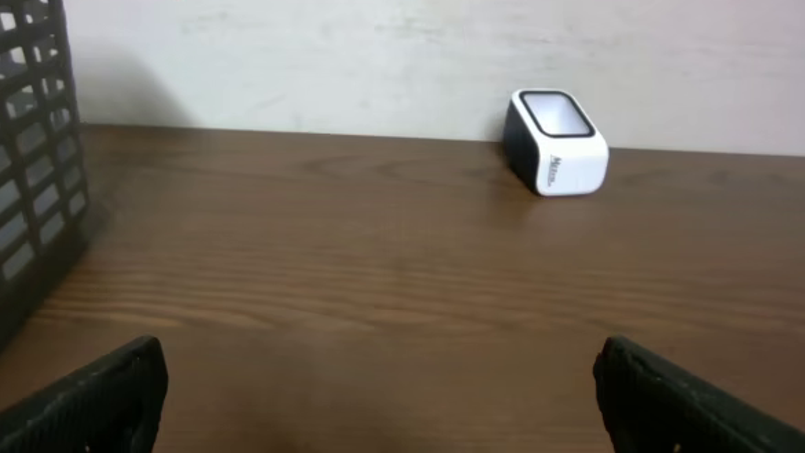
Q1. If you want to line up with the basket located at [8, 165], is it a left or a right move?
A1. left

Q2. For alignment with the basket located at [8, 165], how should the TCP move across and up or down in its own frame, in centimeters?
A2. 22.4 left / 2.4 down

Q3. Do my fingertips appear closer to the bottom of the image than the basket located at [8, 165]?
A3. yes

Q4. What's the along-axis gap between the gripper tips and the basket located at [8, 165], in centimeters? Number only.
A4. 18.1

